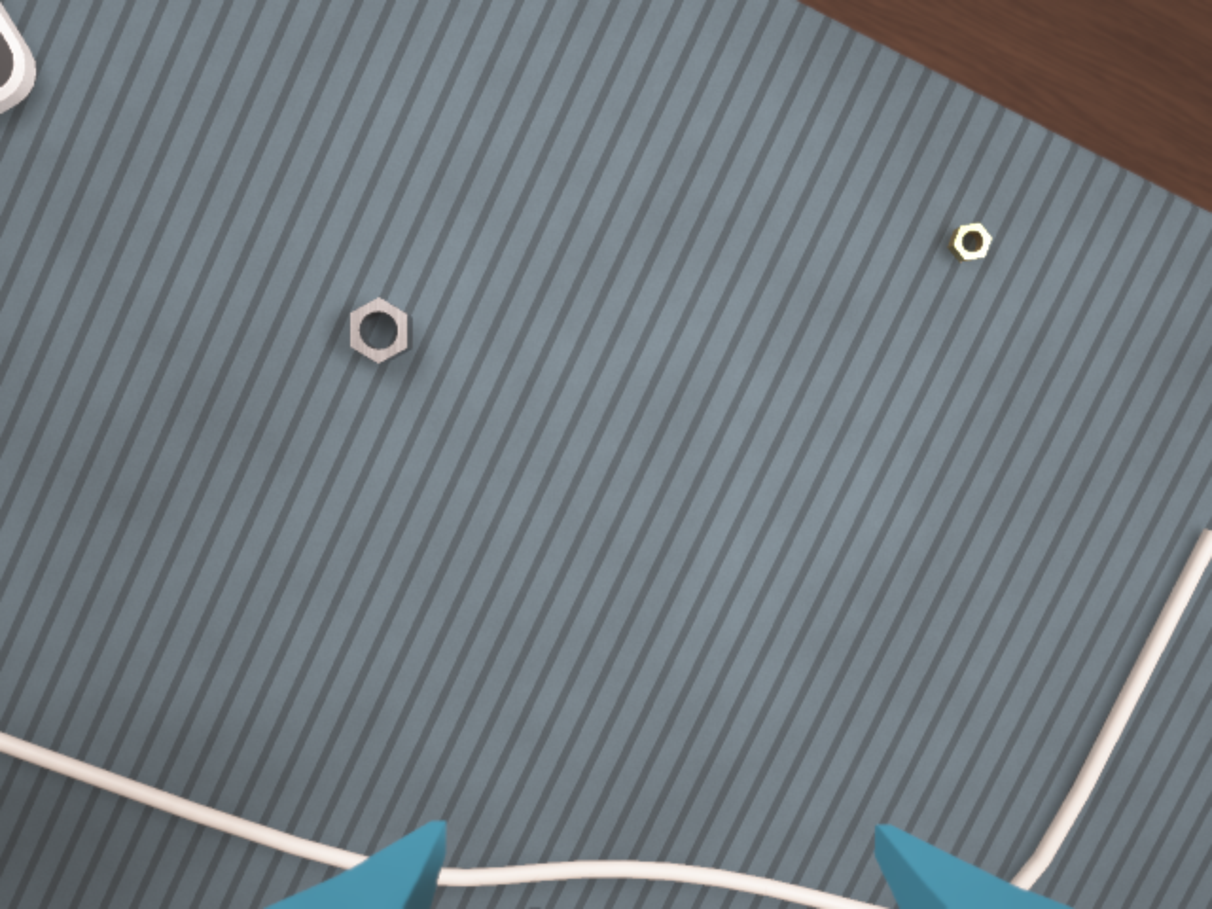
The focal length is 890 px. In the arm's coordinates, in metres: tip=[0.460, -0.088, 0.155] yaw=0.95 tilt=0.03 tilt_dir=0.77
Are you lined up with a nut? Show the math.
Nut: pixel (362, 322)
Going straight down, the gripper lands at: (624, 633)
Gap right in the picture ≈ -0.075 m
Gap up in the picture ≈ 0.091 m
Picture right, in the arm's axes = (cos(yaw), sin(yaw)) = (cos(0.95), sin(0.95)) = (0.582, 0.813)
Picture up, in the arm's axes = (-sin(yaw), cos(yaw)) = (-0.813, 0.582)
Move = gap right × picture right + gap up × picture up = -0.075 × (0.582, 0.813) + 0.091 × (-0.813, 0.582) = (-0.118, -0.008) m
New position = tip + move = (0.460, -0.088) + (-0.118, -0.008) = (0.342, -0.096) m
Distance to move = √((-0.118)² + (-0.008)²) = 0.118 m
Lined up (within 0.02 m)? 0.118 ≥ 0.02, so no
